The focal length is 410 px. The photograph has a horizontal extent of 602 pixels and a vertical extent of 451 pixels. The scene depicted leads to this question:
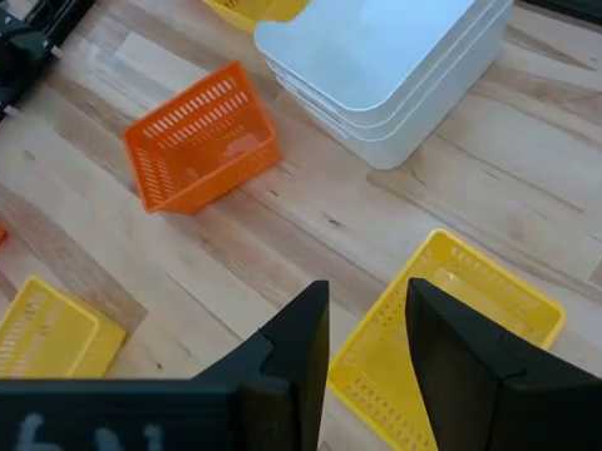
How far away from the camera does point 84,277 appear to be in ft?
1.645

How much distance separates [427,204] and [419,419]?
190 millimetres

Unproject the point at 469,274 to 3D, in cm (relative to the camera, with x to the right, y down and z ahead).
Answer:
(14.0, 4.1, 33.1)

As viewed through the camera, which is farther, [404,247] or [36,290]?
[36,290]

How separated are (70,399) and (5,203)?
0.672 meters

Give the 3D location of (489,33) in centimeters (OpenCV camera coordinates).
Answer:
(16.7, -17.0, 35.1)

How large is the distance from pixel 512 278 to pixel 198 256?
31.3 centimetres

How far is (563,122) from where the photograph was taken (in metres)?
0.363

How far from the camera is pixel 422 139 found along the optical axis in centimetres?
39.8

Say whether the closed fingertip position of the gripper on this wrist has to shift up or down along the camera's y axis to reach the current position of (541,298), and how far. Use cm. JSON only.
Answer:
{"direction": "down", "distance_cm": 3.2}

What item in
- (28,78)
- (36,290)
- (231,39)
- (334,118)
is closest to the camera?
(334,118)

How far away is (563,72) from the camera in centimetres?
37.7

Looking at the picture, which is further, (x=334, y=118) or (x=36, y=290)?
(x=36, y=290)

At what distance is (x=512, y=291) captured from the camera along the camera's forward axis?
0.299m

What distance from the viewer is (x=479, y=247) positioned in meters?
0.357

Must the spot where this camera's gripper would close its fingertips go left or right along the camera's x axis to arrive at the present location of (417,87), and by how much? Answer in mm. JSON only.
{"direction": "right", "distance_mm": 75}

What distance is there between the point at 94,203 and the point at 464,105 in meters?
0.451

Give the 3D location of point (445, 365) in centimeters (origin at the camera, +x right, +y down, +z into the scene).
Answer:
(2.8, 2.7, 7.6)

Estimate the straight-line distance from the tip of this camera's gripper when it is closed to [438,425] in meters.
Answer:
0.035

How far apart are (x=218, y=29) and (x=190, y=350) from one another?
1.327 feet

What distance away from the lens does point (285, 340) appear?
0.235 feet

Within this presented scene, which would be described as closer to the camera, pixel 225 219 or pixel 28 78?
pixel 225 219

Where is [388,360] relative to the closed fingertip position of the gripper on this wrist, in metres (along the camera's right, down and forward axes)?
(0.059, 0.099, 0.247)

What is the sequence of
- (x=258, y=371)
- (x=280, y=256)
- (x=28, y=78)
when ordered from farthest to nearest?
(x=28, y=78) → (x=280, y=256) → (x=258, y=371)

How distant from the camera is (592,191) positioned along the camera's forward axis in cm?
33.8

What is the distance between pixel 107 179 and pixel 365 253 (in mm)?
348

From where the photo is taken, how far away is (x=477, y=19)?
32.0 centimetres
